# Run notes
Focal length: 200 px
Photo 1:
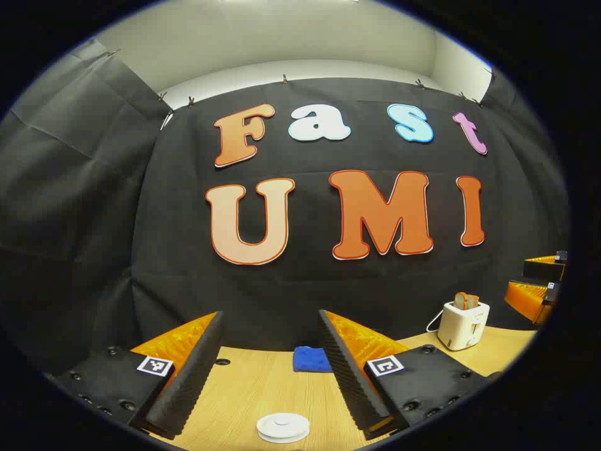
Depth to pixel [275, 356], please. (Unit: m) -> Roughly 0.563 meters.
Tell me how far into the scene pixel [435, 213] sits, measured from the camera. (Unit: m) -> Somewhere near 0.599 meters.
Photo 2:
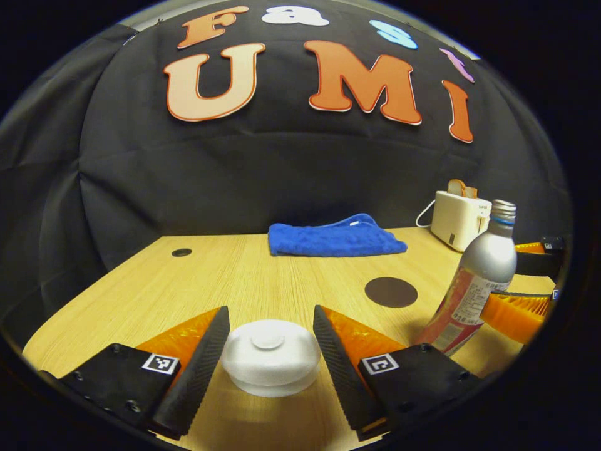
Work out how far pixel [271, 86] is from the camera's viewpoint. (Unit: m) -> I'd say 0.417 meters.
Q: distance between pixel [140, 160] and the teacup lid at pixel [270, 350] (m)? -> The distance is about 0.645 meters.
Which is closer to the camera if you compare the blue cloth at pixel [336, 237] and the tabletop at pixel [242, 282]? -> The tabletop, it seems.
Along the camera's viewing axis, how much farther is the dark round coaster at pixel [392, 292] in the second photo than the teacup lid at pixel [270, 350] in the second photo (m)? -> Something like 0.183 meters.
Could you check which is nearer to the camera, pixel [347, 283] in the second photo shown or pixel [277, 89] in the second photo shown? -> pixel [347, 283] in the second photo shown
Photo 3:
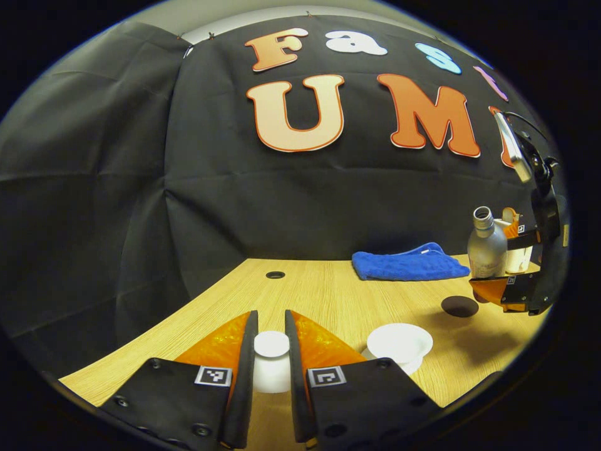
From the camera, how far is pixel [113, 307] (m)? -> It's about 0.306 meters away.
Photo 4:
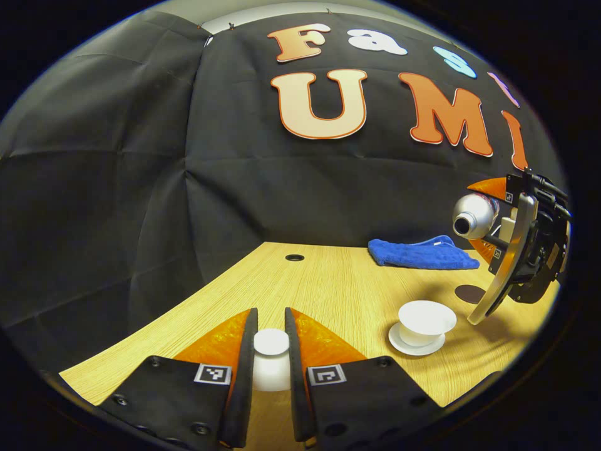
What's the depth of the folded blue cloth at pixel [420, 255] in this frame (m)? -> I'd estimate 0.509 meters.
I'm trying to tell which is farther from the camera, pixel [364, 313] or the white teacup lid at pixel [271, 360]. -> Pixel [364, 313] is farther.
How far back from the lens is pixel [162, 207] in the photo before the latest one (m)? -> Depth: 0.544 meters.
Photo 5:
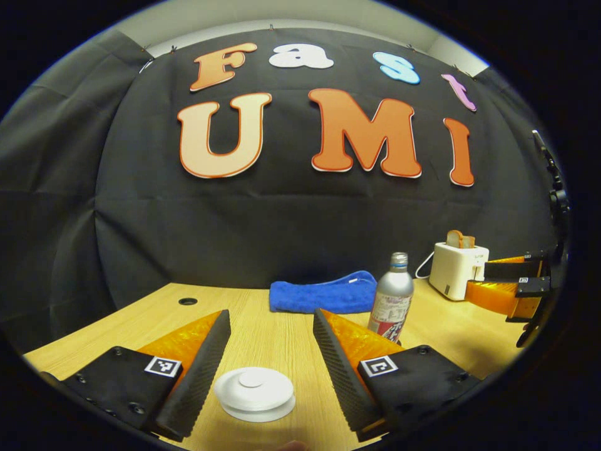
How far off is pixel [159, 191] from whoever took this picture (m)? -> Roughly 0.526 meters.
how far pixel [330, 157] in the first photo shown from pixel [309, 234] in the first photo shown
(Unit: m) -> ~0.322 meters
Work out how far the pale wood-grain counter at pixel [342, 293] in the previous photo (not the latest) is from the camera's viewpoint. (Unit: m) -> Its depth is about 0.377 meters.
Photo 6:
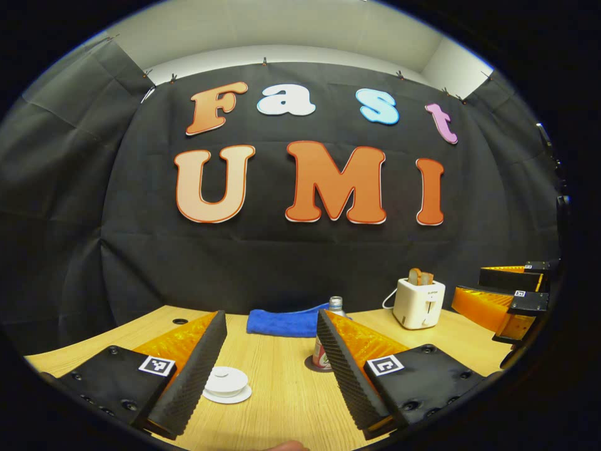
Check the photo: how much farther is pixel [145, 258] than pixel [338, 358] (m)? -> Pixel [145, 258] is 0.511 meters farther back.
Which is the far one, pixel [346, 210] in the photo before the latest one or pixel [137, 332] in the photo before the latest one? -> It would be pixel [346, 210] in the photo before the latest one.
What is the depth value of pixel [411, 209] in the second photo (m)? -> 0.611 meters or so.
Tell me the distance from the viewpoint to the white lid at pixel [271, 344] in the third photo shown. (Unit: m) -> Depth: 0.093 meters.
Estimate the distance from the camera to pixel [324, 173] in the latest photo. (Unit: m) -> Pixel [324, 173] in the latest photo sits about 0.664 meters away.
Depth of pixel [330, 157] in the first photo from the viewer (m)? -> Estimated at 0.677 meters.
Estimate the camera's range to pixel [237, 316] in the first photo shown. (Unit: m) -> That's 0.613 meters.
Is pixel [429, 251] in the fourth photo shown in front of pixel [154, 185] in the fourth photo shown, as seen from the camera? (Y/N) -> N
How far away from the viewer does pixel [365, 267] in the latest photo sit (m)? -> Depth: 0.689 meters.
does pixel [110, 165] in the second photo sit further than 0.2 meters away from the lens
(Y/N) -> Y
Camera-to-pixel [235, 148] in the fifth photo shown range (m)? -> Depth: 0.538 meters.
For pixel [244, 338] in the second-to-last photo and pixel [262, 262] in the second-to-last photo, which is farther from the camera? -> Pixel [262, 262] in the second-to-last photo is further away.
